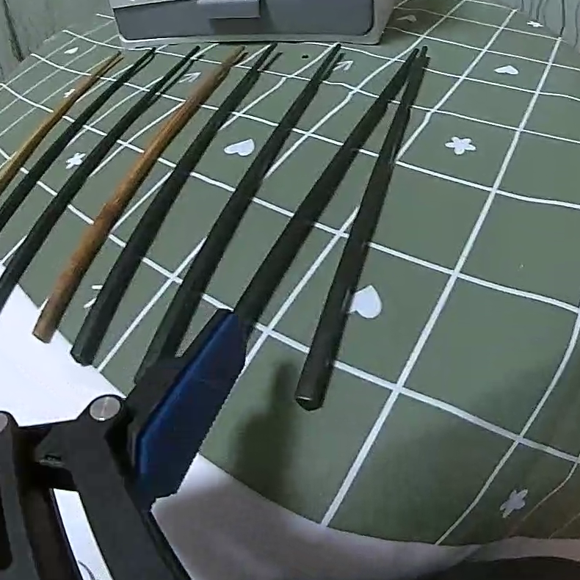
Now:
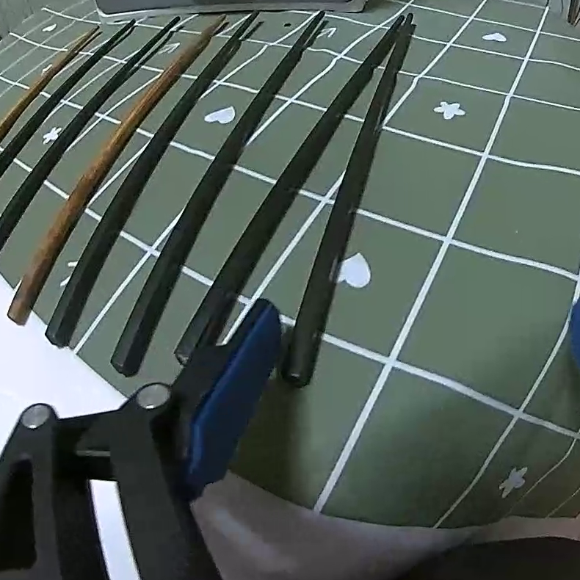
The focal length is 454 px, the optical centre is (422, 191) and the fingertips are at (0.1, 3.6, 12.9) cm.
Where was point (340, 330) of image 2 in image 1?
[351, 357]
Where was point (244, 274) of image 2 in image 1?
[262, 302]
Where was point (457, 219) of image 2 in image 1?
[465, 253]
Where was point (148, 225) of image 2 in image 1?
[170, 252]
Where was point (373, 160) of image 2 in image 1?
[386, 194]
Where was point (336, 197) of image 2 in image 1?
[350, 231]
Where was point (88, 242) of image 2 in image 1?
[112, 267]
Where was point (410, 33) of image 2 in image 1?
[424, 66]
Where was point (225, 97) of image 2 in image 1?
[244, 129]
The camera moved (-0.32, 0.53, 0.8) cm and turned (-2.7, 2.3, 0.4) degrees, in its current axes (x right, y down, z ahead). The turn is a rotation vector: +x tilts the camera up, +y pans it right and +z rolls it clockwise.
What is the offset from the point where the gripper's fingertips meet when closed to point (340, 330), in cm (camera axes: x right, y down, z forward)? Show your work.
In image 1: (351, 357)
Lens distortion: small
With the camera's turn undone = (351, 357) rotated by (2.7, -2.3, -0.4) degrees = (335, 335)
Parallax in x = 335 - 340 = -5 px, too small to triangulate
Estimated depth ≈ 12.8 cm
Right of the camera ≈ -2.4 cm
Down from the camera ≈ 4.1 cm
From the fingertips = (right, down, depth) - fingertips = (-2.4, 4.1, 12.8) - (0.1, 3.6, 12.9) = (-2.5, 0.5, -0.1) cm
Between the fingers? maybe
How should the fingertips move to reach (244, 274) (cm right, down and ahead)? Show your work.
In image 1: (262, 302)
Lens distortion: too large to triangulate
Estimated depth ≈ 14.0 cm
Right of the camera ≈ -5.9 cm
Down from the camera ≈ 2.7 cm
From the fingertips = (right, down, depth) - fingertips = (-5.9, 2.7, 14.0) - (0.1, 3.6, 12.9) = (-6.0, -0.9, 1.1) cm
Between the fingers? no
